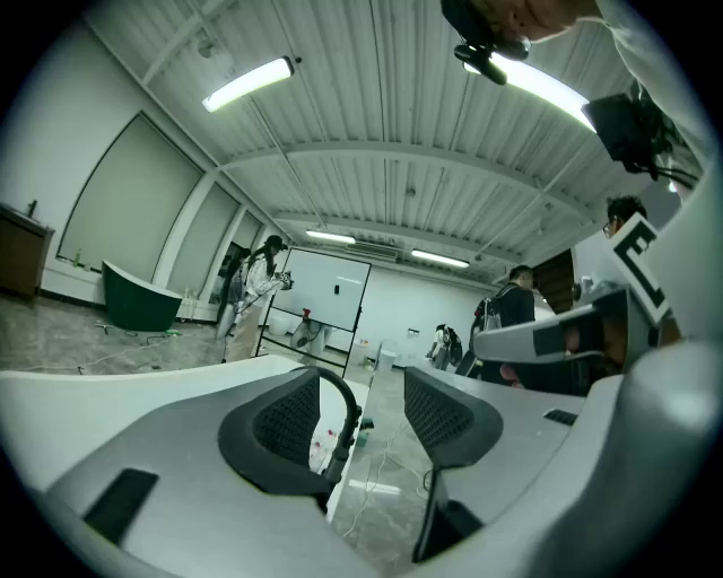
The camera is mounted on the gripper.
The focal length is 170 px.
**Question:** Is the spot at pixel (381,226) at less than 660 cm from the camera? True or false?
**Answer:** true

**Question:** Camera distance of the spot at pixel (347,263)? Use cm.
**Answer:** Maybe 254.1 cm.

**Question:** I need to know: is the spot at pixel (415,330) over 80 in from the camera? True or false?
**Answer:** true

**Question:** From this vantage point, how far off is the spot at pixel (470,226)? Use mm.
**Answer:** 2950 mm or so.

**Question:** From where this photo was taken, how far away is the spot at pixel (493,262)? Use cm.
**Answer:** Somewhere near 368.2 cm.

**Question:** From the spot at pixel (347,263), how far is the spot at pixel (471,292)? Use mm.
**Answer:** Estimated: 4331 mm.

